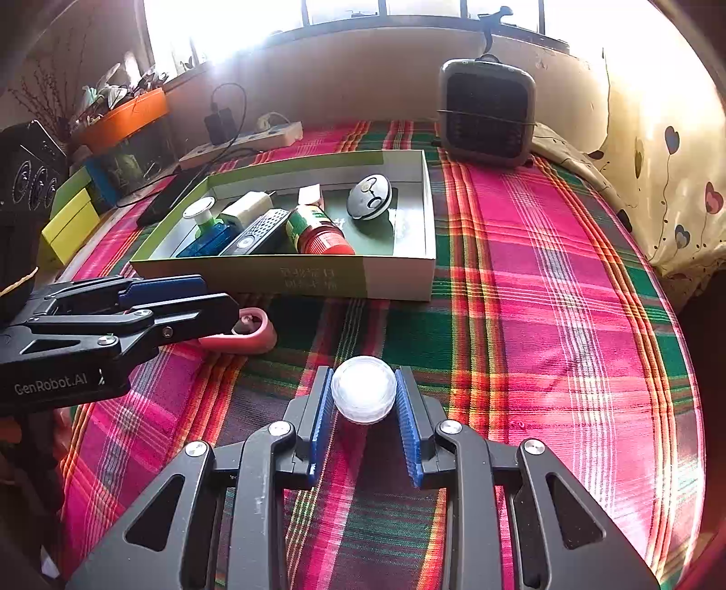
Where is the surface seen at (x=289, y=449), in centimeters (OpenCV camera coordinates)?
(-2.1, 4.3, 7.3)

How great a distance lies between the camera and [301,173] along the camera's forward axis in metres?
0.255

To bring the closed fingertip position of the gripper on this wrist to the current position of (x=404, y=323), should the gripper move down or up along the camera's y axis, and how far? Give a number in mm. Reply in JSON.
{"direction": "up", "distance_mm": 26}

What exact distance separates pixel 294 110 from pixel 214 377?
0.519m

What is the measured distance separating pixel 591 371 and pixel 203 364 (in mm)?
234

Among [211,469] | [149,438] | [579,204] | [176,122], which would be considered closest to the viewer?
[211,469]

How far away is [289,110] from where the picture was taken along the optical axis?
441 mm

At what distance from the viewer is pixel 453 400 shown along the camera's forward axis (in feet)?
0.407

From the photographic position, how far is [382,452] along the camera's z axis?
0.113m

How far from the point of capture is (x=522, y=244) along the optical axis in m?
0.189

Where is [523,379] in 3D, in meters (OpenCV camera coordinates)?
(0.084, 0.039, 0.124)

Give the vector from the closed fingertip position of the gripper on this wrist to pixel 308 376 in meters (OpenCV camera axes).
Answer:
(-0.029, 0.001, 0.012)

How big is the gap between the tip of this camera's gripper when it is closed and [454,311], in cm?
6.8

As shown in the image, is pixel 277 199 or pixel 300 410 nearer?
pixel 300 410

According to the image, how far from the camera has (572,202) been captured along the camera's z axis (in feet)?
0.760

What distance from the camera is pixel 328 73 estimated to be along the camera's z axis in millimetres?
376

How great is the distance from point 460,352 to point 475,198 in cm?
16.6

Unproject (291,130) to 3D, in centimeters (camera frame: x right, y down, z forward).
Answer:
(-11.8, -29.1, 39.2)

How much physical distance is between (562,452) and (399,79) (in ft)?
1.768

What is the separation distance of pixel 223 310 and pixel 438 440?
0.105 meters

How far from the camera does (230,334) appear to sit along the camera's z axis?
149mm

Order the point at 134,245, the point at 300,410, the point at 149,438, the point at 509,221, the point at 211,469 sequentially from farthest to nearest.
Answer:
the point at 134,245
the point at 509,221
the point at 149,438
the point at 300,410
the point at 211,469

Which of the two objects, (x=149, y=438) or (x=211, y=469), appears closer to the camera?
(x=211, y=469)

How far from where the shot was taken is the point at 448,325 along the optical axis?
0.496 ft

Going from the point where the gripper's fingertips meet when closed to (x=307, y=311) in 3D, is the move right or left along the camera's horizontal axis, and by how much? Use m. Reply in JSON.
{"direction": "left", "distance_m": 0.034}

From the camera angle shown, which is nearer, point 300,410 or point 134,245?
point 300,410
